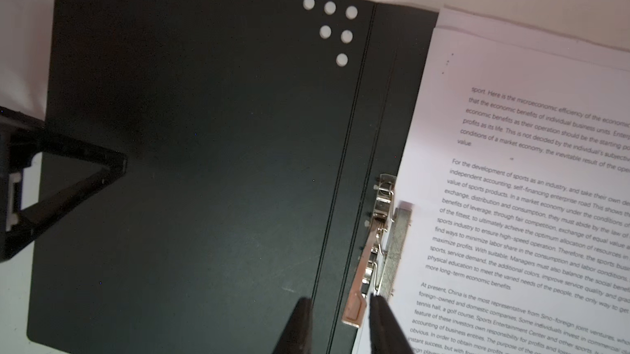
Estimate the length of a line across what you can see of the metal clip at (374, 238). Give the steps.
Physical size ≈ 10.2 cm
Opposite edges: (353, 325), (391, 175)
Size in pixels = √((391 − 353)² + (325 − 175)²) = 155 px
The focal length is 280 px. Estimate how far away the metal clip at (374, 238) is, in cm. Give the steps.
Distance = focal length × physical size / size in pixels = 280 × 10.2 / 155 = 18.4 cm
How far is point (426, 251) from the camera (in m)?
0.19
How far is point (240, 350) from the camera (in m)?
0.22
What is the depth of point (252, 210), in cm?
20.5
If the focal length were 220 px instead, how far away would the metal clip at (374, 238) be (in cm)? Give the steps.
Distance = focal length × physical size / size in pixels = 220 × 10.2 / 155 = 14.5 cm
